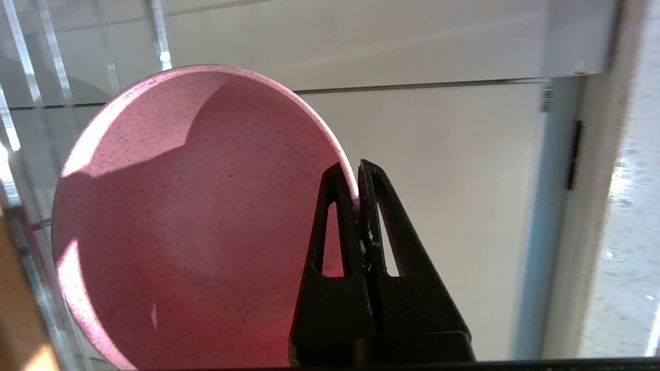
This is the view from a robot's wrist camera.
Input: Out of pixel x=158, y=62 and pixel x=577, y=45, which is closer in?
A. pixel x=577, y=45 B. pixel x=158, y=62
Output: A. pixel x=577, y=45
Input: Distance of pixel x=537, y=17 from the lens?
A. 0.192 m B. 0.124 m
Output: A. 0.192 m
Input: Find the distance between pixel x=655, y=121 and the camera.
A. 0.121 m B. 0.393 m C. 0.266 m D. 0.180 m
Output: D. 0.180 m
Input: Is distance camera to pixel x=546, y=17 smaller than 0.08 m?
A. Yes B. No
Output: B. No
Input: How far does pixel x=634, y=119 lie from the point of view of this shot?
A. 0.400 m B. 0.083 m C. 0.183 m
Output: C. 0.183 m
Input: Depth reading at pixel x=606, y=250?
A. 0.206 m B. 0.359 m C. 0.118 m
Output: A. 0.206 m
Input: Q: distance between pixel x=537, y=17 and pixel x=158, y=62?
A. 0.267 m B. 0.403 m
Output: A. 0.267 m
